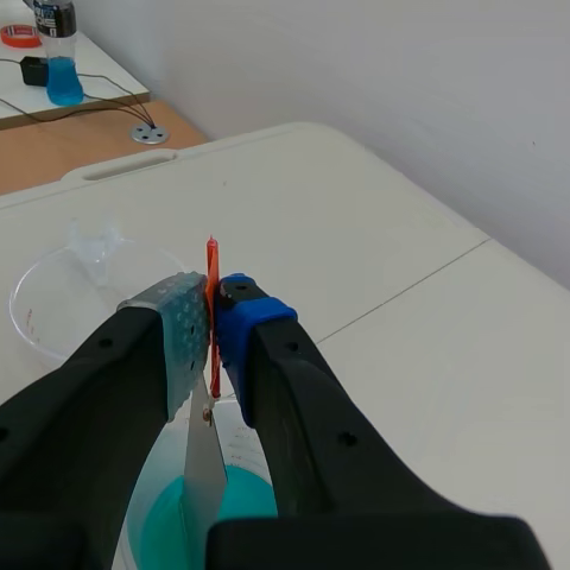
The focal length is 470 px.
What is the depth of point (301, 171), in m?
0.522
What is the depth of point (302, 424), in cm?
6.9
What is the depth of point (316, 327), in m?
0.374
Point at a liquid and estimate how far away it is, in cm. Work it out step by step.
Pixel: (64, 88)
Endpoints: (64, 57), (64, 105)
Size in the image = 105 - 57 = 48 px
True size: about 8.9 cm
Distance = focal length * true size / size in the image = 470 * 8.9 / 48 = 87.1 cm
